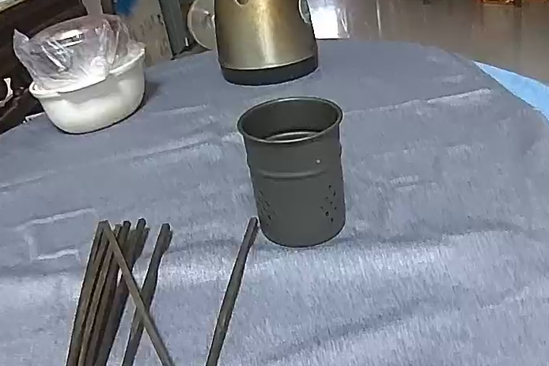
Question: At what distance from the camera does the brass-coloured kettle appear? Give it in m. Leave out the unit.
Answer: 0.639

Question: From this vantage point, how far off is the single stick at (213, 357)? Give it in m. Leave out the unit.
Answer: 0.320

